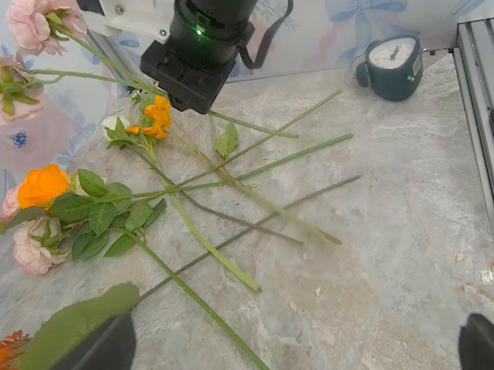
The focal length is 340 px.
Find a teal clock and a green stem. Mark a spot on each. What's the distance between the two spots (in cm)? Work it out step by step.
Teal clock: pixel (389, 70), depth ≈ 48.9 cm
Green stem: pixel (230, 333), depth ≈ 36.1 cm
Offset across the image ≈ 35.0 cm
Depth offset = 48.9 - 36.1 = 12.8 cm
Straight-line distance = sqrt(offset across the image^2 + depth offset^2) = sqrt(35.0^2 + 12.8^2) = 37.3 cm
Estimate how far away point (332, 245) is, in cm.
39.9
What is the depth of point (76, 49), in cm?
69.7
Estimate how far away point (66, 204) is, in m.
0.497
